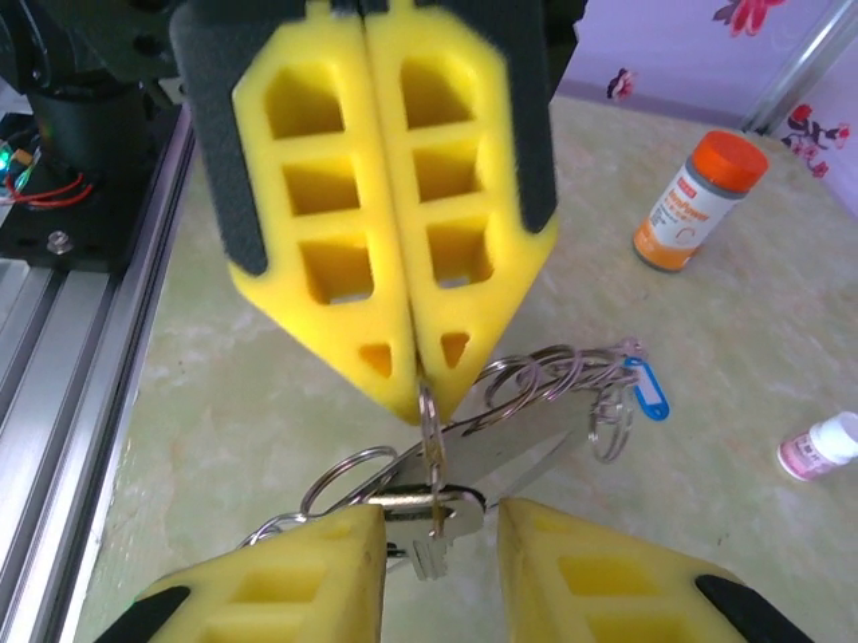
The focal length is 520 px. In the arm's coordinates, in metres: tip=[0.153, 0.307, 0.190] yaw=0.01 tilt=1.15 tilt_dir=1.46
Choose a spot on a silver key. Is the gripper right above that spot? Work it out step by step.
Silver key: at (425, 512)
Where the gripper would land: (433, 538)
Error right in the image ≈ -0.002 m
Error up in the image ≈ 0.004 m
Image right, in the arm's axes = (cos(yaw), sin(yaw)) = (cos(0.01), sin(0.01)) = (1.000, 0.010)
Image up, in the arm's axes = (-sin(yaw), cos(yaw)) = (-0.010, 1.000)
Move = error right × image right + error up × image up = -0.002 × (1.000, 0.010) + 0.004 × (-0.010, 1.000) = (-0.002, 0.004) m
Target = tip + move = (0.153, 0.307) + (-0.002, 0.004) = (0.151, 0.311) m
Length of the move = √((-0.002)² + 0.004²) = 0.004 m
Lined up (within 0.02 m)? 0.004 < 0.02, so yes
